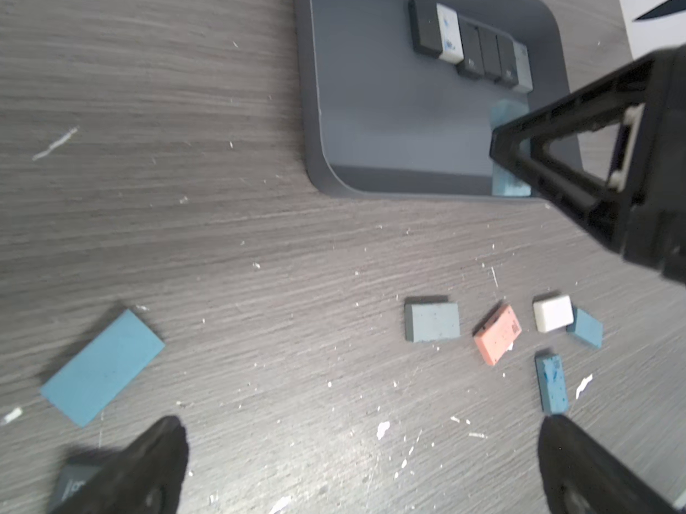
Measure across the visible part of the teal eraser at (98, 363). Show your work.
Real size ~ 2.5 cm
Endpoints: (83, 349), (123, 388)
Apparent size = sqrt((123 - 83)**2 + (388 - 349)**2) = 56 px
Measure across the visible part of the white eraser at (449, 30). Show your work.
Real size ~ 4.9 cm
Endpoints: (448, 7), (451, 63)
Apparent size = sqrt((451 - 448)**2 + (63 - 7)**2) = 56 px
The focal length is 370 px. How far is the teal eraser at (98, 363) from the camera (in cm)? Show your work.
Depth = focal length * real size / apparent size = 370 * 2.5 / 56 = 16.5 cm
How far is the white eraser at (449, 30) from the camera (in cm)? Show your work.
Depth = focal length * real size / apparent size = 370 * 4.9 / 56 = 32.4 cm
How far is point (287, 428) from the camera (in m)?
0.216
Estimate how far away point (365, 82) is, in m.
0.285
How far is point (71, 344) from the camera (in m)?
0.173
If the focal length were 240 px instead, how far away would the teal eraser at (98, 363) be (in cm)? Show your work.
Depth = focal length * real size / apparent size = 240 * 2.5 / 56 = 10.7 cm
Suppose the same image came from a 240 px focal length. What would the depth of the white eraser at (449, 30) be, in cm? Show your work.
Depth = focal length * real size / apparent size = 240 * 4.9 / 56 = 21.0 cm
